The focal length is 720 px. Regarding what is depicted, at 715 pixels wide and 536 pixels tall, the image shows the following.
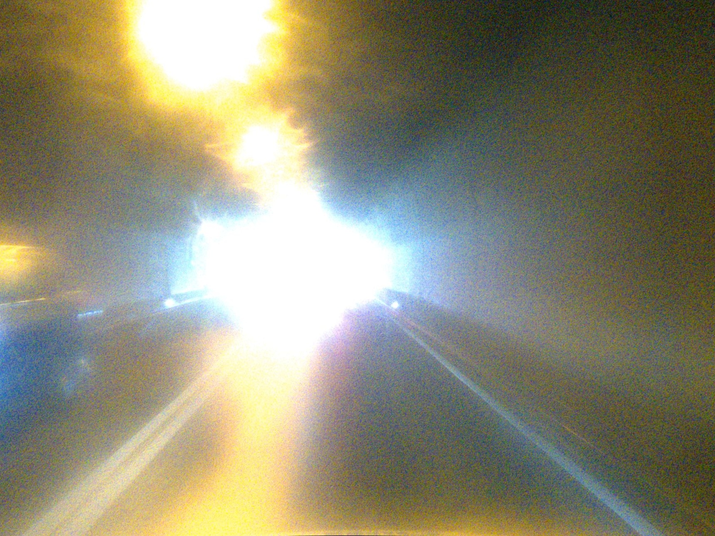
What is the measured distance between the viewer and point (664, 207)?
26.4 feet

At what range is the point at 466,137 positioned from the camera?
16.9 m

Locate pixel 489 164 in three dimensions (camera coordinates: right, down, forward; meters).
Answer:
(2.88, -2.17, 15.83)

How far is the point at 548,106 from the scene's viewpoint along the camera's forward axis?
11258 millimetres

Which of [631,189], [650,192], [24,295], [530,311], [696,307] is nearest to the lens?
[24,295]

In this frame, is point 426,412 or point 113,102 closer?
point 426,412

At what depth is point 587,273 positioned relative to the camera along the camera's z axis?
10449mm

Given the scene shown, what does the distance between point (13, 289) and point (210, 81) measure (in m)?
8.68

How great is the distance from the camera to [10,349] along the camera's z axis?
5.85 meters

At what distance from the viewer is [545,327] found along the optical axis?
11994 millimetres

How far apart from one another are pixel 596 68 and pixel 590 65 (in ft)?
0.33

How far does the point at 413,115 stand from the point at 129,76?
23.7 ft

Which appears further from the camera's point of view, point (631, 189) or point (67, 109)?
point (67, 109)

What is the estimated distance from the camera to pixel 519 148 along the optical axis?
43.1ft

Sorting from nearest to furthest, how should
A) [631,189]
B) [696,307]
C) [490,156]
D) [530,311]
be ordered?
[696,307], [631,189], [530,311], [490,156]

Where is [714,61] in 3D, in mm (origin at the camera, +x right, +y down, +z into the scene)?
(3277, -1807, 6672)

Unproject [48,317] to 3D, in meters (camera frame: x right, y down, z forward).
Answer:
(-2.87, 0.44, 6.67)

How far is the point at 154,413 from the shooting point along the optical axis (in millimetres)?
7029

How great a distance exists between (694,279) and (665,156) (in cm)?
138

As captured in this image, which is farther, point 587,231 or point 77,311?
point 587,231

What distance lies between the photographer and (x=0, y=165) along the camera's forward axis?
14.3m

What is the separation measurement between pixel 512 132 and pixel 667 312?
20.9ft

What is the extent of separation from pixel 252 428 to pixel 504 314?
8.54m
